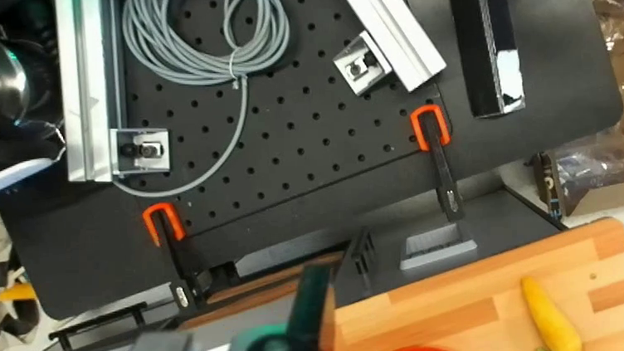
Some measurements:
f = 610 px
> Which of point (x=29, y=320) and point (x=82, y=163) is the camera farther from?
point (x=29, y=320)
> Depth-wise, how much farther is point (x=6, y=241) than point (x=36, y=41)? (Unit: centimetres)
76.1
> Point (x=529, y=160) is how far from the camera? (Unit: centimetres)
125.4
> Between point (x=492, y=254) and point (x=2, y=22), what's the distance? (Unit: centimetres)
57.7
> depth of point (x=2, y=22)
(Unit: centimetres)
65.9
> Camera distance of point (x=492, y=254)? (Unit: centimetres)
72.1
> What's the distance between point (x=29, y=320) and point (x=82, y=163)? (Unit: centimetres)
97.8
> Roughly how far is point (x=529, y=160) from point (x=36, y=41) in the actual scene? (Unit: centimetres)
94.7
